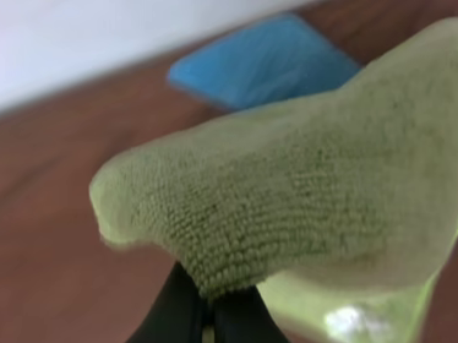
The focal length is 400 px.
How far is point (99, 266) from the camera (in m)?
0.312
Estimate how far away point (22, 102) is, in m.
0.385
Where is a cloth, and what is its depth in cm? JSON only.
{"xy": [273, 63], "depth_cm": 29.9}
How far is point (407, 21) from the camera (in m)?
0.322
